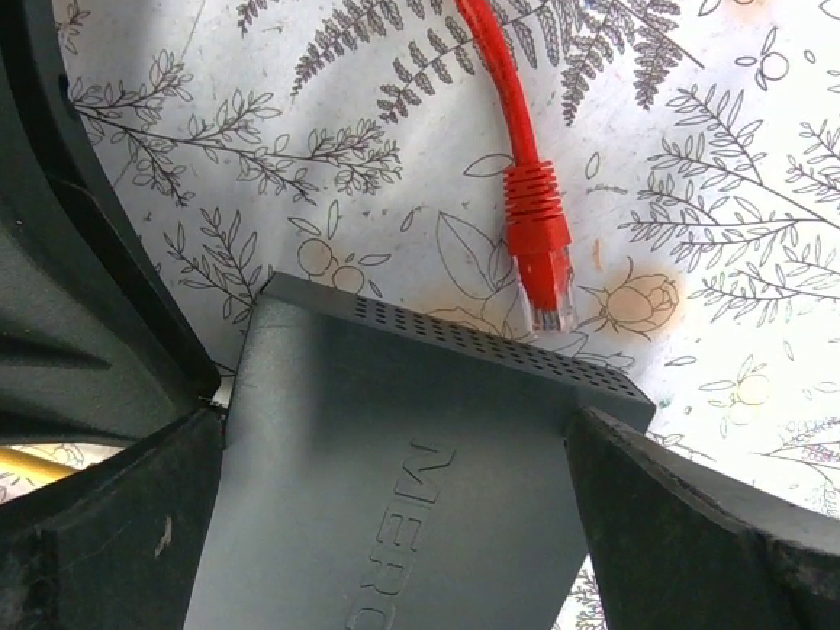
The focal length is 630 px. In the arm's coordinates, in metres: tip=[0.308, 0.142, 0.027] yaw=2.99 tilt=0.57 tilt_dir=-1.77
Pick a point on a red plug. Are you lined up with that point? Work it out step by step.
Red plug: pixel (540, 237)
Spot straight below the gripper: (395, 421)
Gap right in the image ≈ 0.035 m
Gap up in the image ≈ 0.042 m
Image right, in the arm's axes = (cos(yaw), sin(yaw)) = (cos(2.99), sin(2.99)) = (-0.989, 0.151)
Image up, in the arm's axes = (-sin(yaw), cos(yaw)) = (-0.151, -0.989)
Move = gap right · image right + gap up · image up = 0.035 · (-0.989, 0.151) + 0.042 · (-0.151, -0.989) = (-0.041, -0.036) m
Goal = tip + move = (0.308, 0.142) + (-0.041, -0.036) = (0.267, 0.106) m
Distance to move = √((-0.041)² + (-0.036)²) = 0.055 m
Lined up (within 0.02 m)? 0.055 ≥ 0.02, so no
